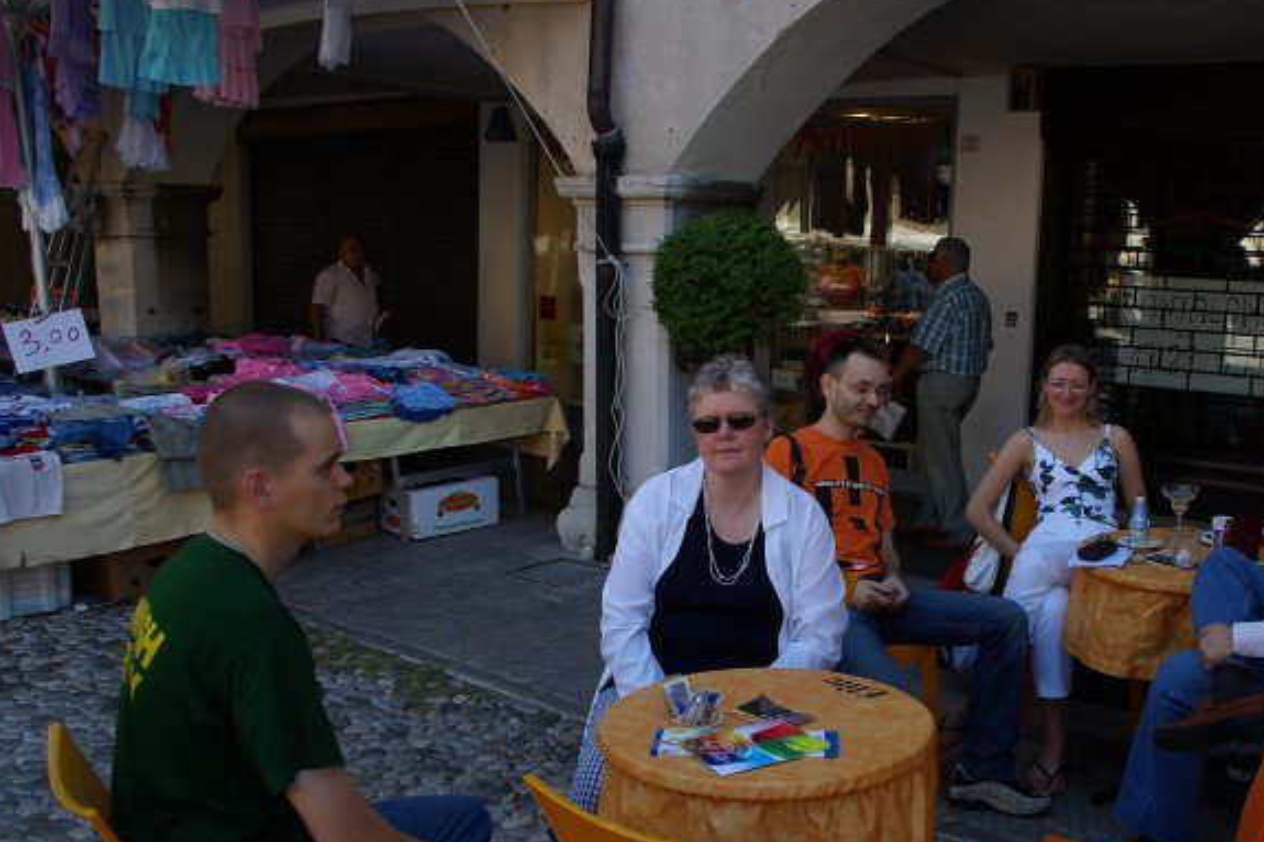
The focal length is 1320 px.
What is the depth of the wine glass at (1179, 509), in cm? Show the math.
Opposite edges: (1169, 482), (1182, 539)
Physical size ≈ 20.2 cm
Size in the image = sqrt((1182 - 1169)^2 + (539 - 482)^2) = 58 px
Depth = focal length * physical size / size in the image = 1320 * 20.2 / 58 = 459.7 cm
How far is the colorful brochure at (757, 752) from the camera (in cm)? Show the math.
Opposite edges: (651, 753), (839, 739)
Physical size ≈ 37.8 cm
Size in the image = sqrt((839 - 651)^2 + (753 - 739)^2) = 189 px
Depth = focal length * physical size / size in the image = 1320 * 37.8 / 189 = 264.0 cm
